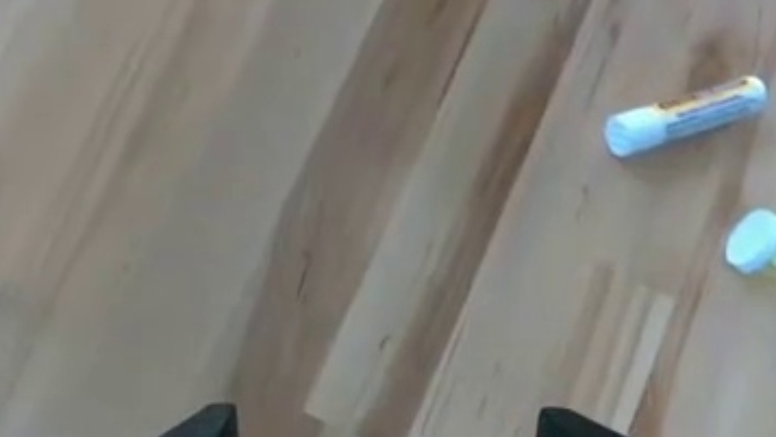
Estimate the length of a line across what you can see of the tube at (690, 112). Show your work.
Physical size ≈ 7.6 cm
Endpoints: (604, 141), (765, 88)
Size in pixels = √((765 - 604)² + (141 - 88)²) = 169 px
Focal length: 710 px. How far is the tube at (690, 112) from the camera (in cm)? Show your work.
Depth = focal length × physical size / size in pixels = 710 × 7.6 / 169 = 31.9 cm
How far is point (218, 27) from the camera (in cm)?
30.6
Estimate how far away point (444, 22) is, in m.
0.318
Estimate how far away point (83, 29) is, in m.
0.299
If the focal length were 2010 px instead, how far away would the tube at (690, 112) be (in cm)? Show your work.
Depth = focal length × physical size / size in pixels = 2010 × 7.6 / 169 = 90.4 cm
